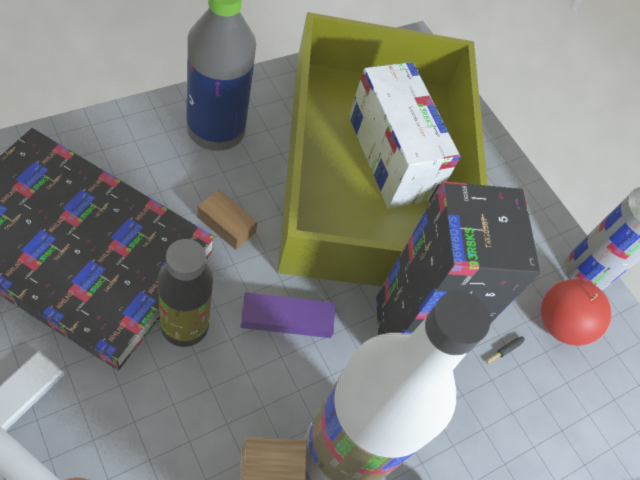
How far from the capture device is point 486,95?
2.106 m

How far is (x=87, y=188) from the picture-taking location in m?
0.666

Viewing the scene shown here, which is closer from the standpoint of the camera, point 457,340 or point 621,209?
point 457,340

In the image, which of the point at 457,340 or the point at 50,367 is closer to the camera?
the point at 457,340

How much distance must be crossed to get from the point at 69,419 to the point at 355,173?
38.7 cm

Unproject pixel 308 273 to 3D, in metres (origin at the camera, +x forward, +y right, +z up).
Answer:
(0.682, -0.012, -0.034)

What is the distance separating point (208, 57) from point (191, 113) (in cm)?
9.4

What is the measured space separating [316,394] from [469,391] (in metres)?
0.151

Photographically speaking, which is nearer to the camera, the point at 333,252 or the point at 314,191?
the point at 333,252

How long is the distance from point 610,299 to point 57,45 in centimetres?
168.4

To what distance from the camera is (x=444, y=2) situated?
2.294 m

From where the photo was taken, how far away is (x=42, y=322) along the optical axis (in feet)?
2.026

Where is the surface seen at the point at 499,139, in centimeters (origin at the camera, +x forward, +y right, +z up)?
(83.2, 22.0, 12.3)

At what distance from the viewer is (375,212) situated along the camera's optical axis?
0.741 meters

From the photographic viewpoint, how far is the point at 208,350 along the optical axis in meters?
0.632

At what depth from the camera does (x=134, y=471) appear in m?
0.569

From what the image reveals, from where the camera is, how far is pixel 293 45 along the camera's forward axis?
2067mm
